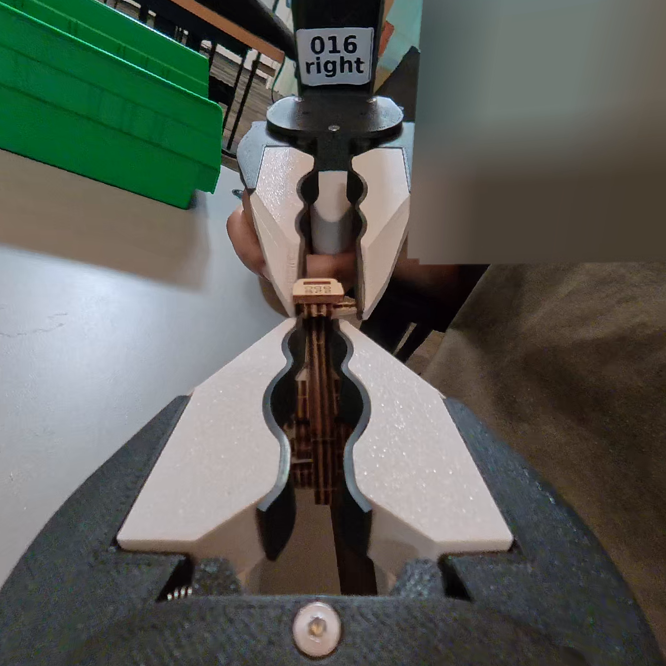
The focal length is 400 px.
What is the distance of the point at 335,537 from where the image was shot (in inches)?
8.04

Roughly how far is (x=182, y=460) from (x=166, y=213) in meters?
0.353

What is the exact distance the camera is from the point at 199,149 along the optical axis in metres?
0.361

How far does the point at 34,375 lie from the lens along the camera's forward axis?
0.192 meters

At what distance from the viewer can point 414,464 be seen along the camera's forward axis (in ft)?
0.251

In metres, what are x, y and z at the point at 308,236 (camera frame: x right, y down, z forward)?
(-0.011, -0.041, 0.175)

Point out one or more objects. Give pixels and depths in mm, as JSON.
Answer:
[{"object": "grey table", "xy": [1, 370], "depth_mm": 186}, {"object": "small brown layered wooden assembly", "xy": [315, 416], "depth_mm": 136}]

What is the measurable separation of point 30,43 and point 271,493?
374mm

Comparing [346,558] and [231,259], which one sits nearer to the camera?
[346,558]

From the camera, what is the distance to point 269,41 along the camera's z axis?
144.8 cm

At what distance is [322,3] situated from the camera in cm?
19.8

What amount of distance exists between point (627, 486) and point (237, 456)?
0.179 m

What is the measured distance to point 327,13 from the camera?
0.663ft

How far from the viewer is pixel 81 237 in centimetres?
29.1

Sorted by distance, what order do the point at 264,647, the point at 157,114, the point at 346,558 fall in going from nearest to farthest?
the point at 264,647, the point at 346,558, the point at 157,114

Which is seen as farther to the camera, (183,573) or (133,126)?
(133,126)

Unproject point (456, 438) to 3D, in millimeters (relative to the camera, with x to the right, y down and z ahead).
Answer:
(26, 22, 83)
